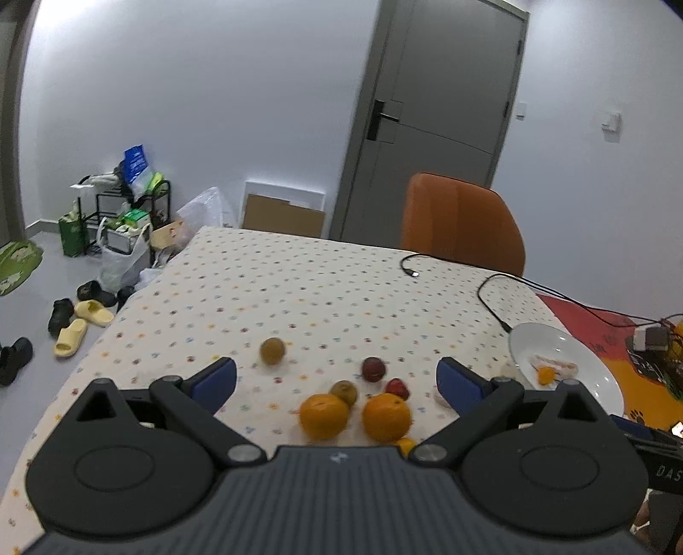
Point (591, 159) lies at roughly 90.1 centimetres from the camera.
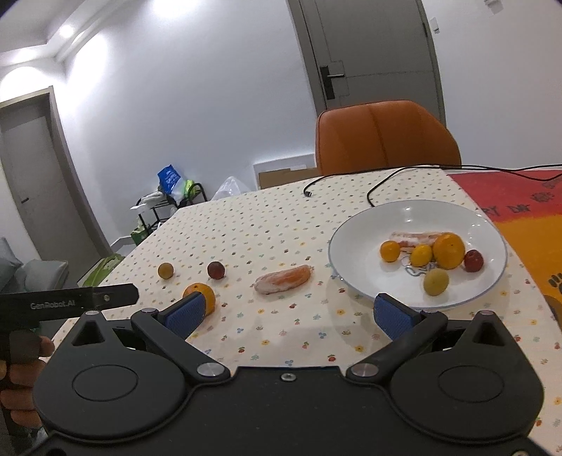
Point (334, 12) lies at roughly 123.5 centimetres from the camera.
